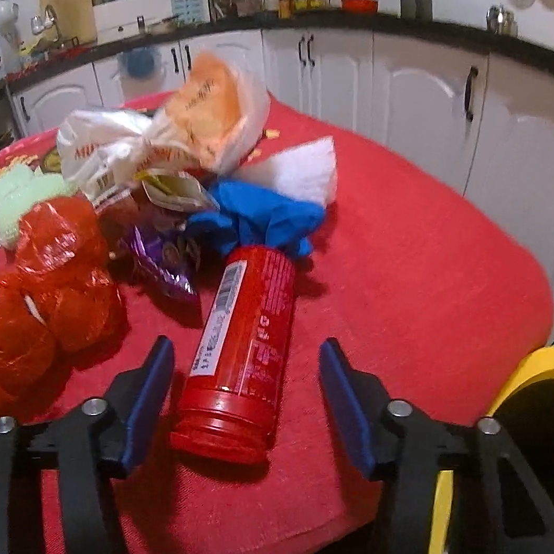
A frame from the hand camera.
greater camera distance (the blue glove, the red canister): the blue glove
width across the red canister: 33 mm
